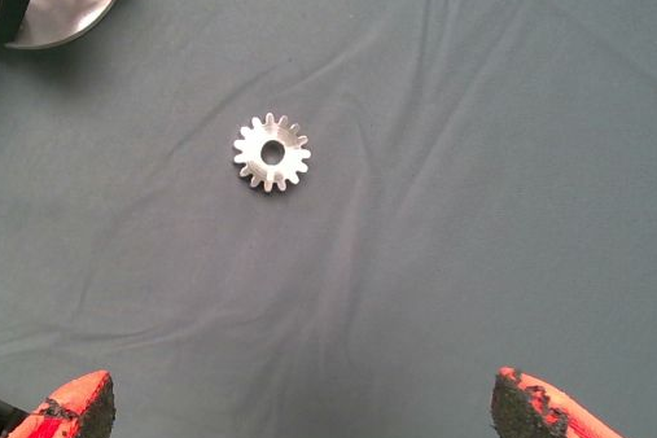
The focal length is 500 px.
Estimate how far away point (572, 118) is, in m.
0.38
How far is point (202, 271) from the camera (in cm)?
35.7
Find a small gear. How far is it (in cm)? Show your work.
Position in the image: (277, 139)
Opposite edges: (244, 126), (298, 180)
Apparent span = √((298 − 244)² + (180 − 126)²) = 76 px
Actual span ≈ 5.0 cm
Distance = focal length × actual span / apparent span = 500 × 5.0 / 76 = 32.9 cm
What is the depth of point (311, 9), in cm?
34.2
